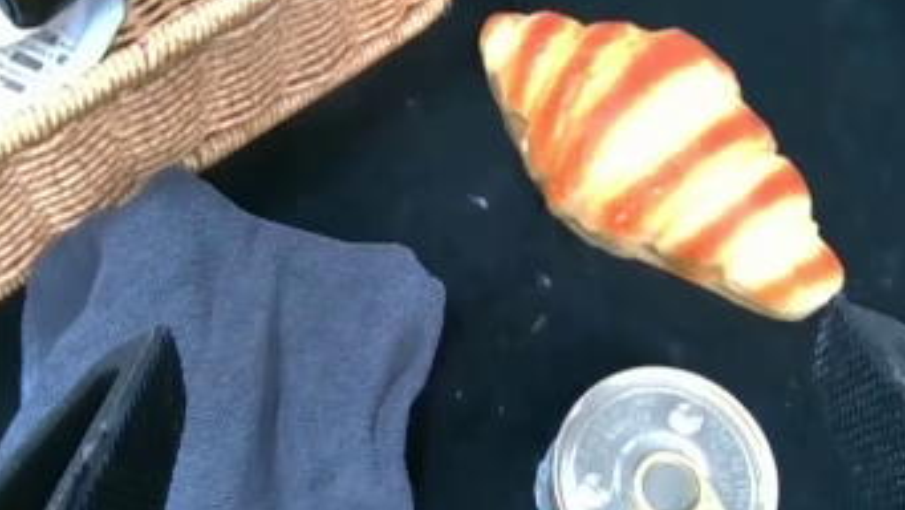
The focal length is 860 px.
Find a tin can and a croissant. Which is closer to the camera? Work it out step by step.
Tin can: pixel (654, 484), depth: about 24.6 cm
Croissant: pixel (667, 179), depth: about 28.1 cm
Comparison: 24.6 < 28.1
Answer: tin can
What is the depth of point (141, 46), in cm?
24.2
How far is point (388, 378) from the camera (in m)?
0.272
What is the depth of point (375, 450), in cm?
26.3
